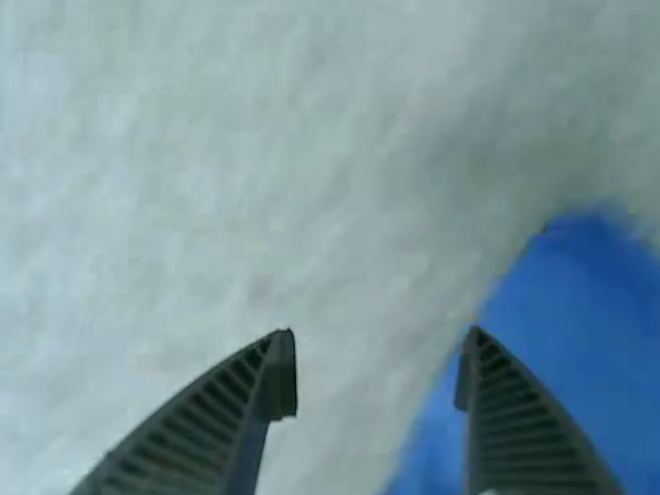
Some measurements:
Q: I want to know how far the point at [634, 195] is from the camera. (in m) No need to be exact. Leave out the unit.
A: 0.24
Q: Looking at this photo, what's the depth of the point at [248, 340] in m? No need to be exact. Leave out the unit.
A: 0.24
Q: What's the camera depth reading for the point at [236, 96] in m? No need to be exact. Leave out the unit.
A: 0.24
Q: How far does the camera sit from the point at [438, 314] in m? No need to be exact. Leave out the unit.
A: 0.24
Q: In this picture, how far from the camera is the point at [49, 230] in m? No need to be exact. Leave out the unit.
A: 0.25
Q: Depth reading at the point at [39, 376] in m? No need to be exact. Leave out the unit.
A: 0.25
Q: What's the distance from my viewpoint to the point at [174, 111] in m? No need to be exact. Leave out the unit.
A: 0.24
